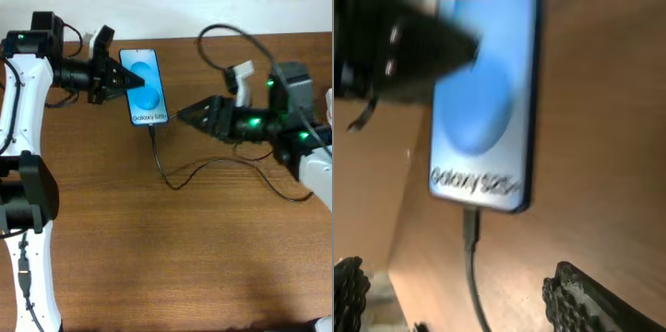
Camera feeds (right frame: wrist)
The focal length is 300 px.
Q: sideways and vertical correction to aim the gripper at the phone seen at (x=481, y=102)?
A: right: 1.1 cm; up: 3.5 cm
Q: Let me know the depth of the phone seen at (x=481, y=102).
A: approximately 16.0 cm
